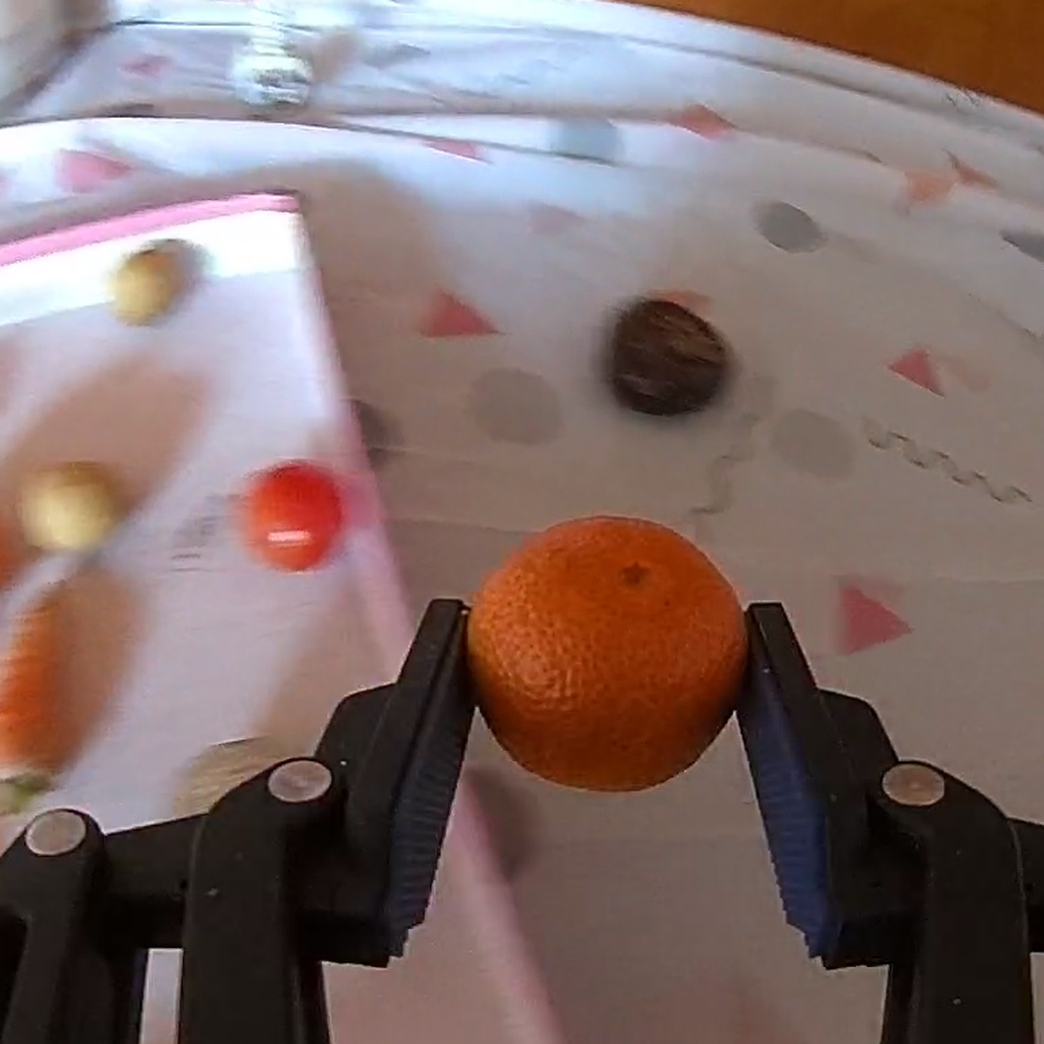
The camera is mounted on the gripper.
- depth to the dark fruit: 10.4 in
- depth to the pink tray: 9.7 in
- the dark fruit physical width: 1.7 in
